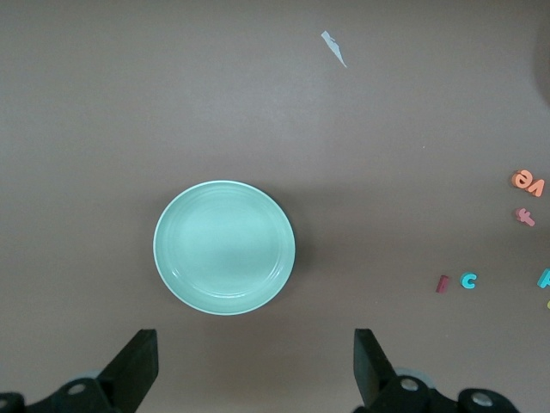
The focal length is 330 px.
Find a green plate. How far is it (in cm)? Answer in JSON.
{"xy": [224, 249], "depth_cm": 48.8}
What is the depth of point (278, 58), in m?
0.444
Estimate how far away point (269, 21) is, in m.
0.435
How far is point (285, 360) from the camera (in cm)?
53.2
